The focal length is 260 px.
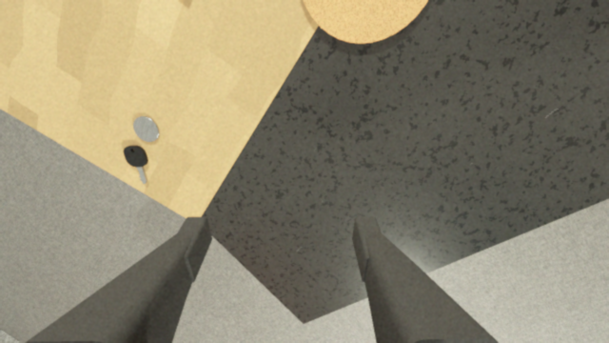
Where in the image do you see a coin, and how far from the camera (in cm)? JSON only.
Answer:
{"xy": [146, 129], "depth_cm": 22.9}

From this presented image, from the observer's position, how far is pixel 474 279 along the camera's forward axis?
1083 mm

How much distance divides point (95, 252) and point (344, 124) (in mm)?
1570

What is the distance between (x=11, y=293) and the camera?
149.6 centimetres

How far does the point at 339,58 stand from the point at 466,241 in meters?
0.206

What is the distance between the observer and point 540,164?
8.13 inches

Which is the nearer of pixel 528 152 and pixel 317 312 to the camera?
pixel 528 152

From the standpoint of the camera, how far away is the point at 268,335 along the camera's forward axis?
139.4 cm

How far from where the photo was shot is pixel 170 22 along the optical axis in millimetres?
192

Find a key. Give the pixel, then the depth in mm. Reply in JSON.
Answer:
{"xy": [137, 159], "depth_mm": 242}

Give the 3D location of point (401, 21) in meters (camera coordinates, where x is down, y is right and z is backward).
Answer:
(-0.102, 0.065, -0.173)

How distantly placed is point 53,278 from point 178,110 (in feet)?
6.028

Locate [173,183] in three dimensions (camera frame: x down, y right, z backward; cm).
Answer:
(1.2, -13.0, -25.2)

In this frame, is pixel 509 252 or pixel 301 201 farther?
pixel 509 252

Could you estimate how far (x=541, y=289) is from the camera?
3.494ft

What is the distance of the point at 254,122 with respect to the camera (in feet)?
0.714

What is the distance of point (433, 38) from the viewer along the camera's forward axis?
0.179 meters

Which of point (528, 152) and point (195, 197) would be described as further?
point (195, 197)

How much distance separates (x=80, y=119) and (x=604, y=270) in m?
1.631
